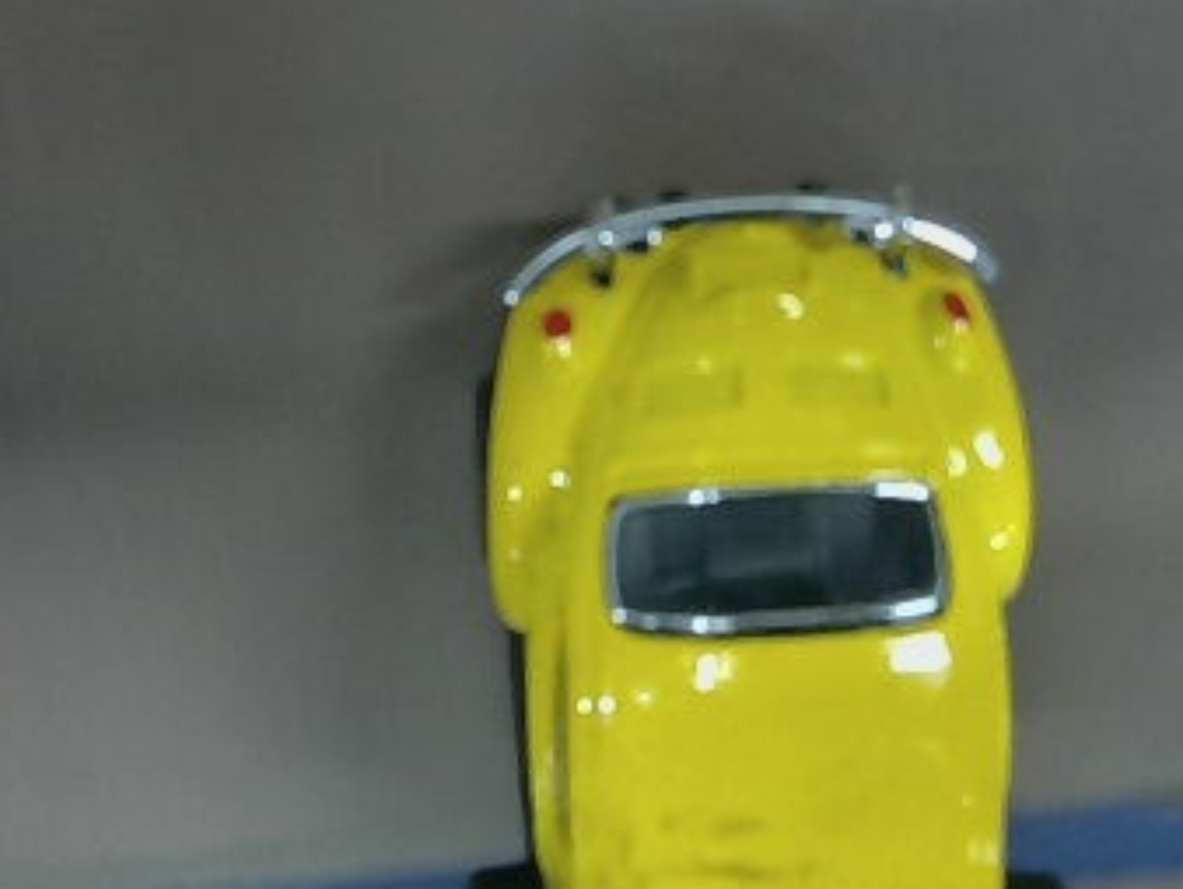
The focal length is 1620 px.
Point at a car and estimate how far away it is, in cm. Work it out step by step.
Position in the image: (761, 453)
Edge pixels: (524, 708), (1011, 703)
Size in pixels = √((1011 - 524)² + (708 - 703)²) = 487 px
Physical size ≈ 4.0 cm
Distance from the camera = focal length · physical size / size in pixels = 1620 · 4.0 / 487 = 13.3 cm
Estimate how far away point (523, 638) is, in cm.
15.0
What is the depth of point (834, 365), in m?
0.131
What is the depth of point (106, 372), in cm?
15.0
